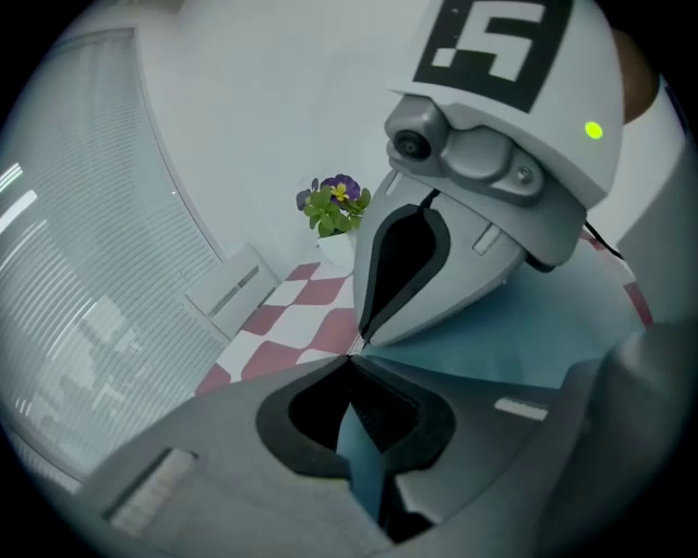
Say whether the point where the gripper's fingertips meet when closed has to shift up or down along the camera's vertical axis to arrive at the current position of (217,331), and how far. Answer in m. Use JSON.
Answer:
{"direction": "down", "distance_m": 0.141}

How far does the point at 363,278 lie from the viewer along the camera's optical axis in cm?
12.2

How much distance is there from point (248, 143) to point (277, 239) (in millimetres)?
439

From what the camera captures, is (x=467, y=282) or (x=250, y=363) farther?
(x=250, y=363)

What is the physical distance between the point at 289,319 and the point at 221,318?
0.461m

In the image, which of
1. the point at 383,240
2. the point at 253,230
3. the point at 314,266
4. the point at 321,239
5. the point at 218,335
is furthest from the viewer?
the point at 253,230

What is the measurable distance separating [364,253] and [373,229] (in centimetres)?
1.9

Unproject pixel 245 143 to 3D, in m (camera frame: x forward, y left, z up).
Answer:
(0.491, 0.413, 0.545)

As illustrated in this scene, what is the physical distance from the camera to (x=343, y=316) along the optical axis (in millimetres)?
209

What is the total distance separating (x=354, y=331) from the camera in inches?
7.18

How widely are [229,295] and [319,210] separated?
1.817 feet

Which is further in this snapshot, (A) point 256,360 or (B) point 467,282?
(A) point 256,360

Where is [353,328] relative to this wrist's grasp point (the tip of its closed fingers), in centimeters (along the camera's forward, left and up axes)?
(7.7, 0.1, -0.7)

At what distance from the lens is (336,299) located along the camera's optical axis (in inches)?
9.61

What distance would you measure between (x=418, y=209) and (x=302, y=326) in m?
0.199

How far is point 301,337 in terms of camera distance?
0.671ft

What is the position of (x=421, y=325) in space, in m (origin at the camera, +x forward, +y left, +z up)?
(0.095, -0.046, -0.030)

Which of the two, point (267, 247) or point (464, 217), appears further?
point (267, 247)

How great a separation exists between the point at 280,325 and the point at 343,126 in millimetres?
577

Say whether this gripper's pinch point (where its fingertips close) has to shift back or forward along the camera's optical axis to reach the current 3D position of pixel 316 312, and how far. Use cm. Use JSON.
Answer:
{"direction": "forward", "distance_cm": 12.5}

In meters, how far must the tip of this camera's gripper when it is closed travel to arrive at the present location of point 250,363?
0.178

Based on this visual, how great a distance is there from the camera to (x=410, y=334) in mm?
100

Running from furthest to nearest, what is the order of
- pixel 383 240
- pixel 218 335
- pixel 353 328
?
pixel 218 335 → pixel 353 328 → pixel 383 240

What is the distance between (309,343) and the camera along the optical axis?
0.191 meters

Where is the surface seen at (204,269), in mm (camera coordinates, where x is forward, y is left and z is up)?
(511, 547, 29)

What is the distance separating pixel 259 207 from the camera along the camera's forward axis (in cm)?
66.0

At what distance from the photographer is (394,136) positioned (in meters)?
0.074
